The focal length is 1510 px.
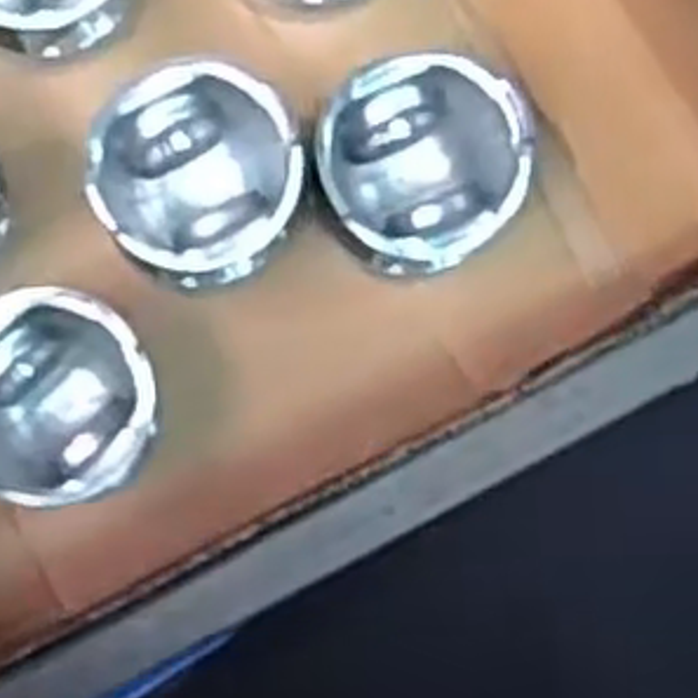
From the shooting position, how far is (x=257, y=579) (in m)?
0.470

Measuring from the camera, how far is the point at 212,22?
69.3 cm

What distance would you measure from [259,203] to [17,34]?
11.7 cm

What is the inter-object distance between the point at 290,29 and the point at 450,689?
302 millimetres

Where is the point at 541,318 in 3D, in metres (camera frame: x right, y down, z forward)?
(0.084, -0.013, 0.673)

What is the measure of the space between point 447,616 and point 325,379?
0.442 feet

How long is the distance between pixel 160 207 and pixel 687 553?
0.865 ft

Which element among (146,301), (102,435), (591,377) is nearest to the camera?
(591,377)

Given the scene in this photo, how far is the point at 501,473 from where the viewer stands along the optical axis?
0.479m

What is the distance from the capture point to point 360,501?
0.477m

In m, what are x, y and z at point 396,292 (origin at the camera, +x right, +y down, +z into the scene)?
(0.020, -0.024, 0.669)

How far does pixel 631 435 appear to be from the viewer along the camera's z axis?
598 millimetres

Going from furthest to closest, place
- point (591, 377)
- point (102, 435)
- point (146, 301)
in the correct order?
1. point (146, 301)
2. point (102, 435)
3. point (591, 377)

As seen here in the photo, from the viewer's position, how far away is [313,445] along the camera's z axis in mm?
669

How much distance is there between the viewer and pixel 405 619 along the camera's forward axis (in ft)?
1.897

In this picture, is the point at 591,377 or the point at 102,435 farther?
the point at 102,435

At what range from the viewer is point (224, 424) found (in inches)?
25.99

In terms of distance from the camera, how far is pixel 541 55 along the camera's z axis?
2.201ft

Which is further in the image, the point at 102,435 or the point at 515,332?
the point at 515,332

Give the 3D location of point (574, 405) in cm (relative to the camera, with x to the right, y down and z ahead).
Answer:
(7.1, 1.8, 47.9)

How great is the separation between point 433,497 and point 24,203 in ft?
0.880

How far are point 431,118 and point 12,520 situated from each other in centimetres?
24.8
